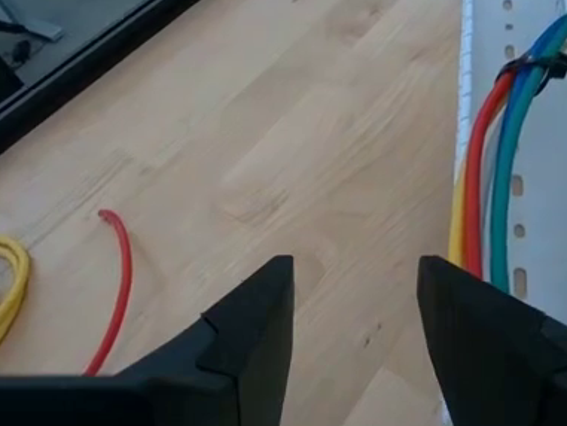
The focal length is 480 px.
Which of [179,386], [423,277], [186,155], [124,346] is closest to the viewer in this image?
[179,386]

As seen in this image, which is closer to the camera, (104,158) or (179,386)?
(179,386)

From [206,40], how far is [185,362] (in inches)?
13.71

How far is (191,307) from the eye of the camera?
22.9 cm

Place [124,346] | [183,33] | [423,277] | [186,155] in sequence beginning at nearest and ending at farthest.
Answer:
[423,277] < [124,346] < [186,155] < [183,33]

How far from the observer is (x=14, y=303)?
253 mm

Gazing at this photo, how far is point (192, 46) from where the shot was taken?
1.220 feet

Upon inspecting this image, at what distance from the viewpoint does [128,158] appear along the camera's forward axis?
0.309m

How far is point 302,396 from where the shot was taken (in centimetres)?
18.9

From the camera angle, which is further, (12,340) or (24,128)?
(24,128)

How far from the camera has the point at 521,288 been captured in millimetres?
187

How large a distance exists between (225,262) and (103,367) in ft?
0.231

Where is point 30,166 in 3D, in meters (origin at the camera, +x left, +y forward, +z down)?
(0.169, 0.333, -0.032)

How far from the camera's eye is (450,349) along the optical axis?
0.087 meters

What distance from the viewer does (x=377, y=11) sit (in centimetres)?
33.4

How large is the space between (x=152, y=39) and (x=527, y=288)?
0.340 metres

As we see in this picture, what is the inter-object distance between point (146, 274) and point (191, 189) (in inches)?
2.16

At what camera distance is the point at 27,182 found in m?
0.323

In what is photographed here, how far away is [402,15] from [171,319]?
0.246 meters

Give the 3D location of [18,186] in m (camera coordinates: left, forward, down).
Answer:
(0.171, 0.323, -0.017)

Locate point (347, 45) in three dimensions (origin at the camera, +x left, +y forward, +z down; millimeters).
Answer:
(-43, 319, -113)

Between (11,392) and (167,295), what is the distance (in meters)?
0.205

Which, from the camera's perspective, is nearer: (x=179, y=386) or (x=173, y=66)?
(x=179, y=386)
